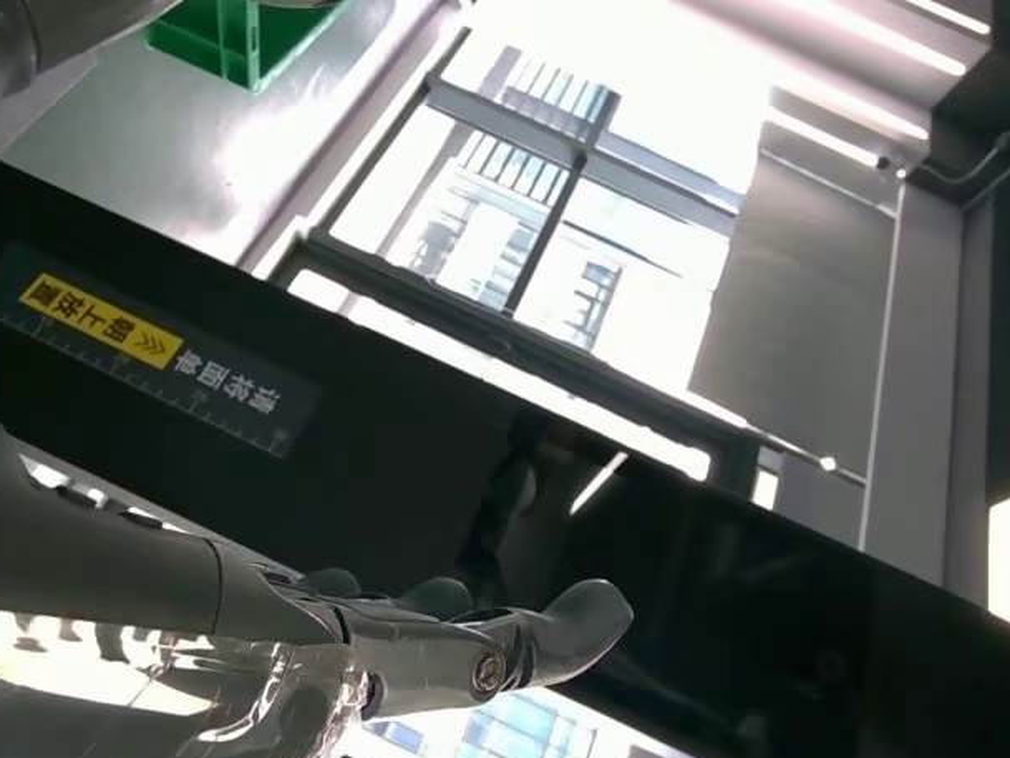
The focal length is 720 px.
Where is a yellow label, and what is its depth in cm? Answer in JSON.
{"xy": [57, 299], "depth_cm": 38.0}
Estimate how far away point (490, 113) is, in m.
3.528
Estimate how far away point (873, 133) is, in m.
3.752
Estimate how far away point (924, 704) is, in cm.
38.0
